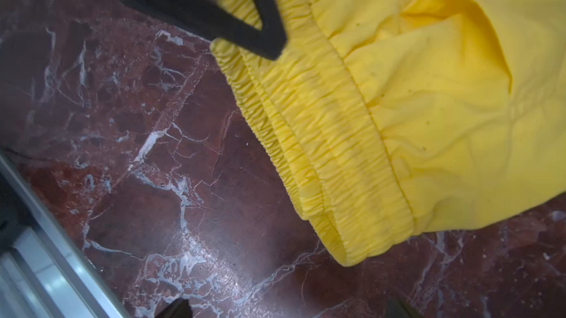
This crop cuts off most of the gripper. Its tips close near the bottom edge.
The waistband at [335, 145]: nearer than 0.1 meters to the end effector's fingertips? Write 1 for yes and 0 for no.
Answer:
1
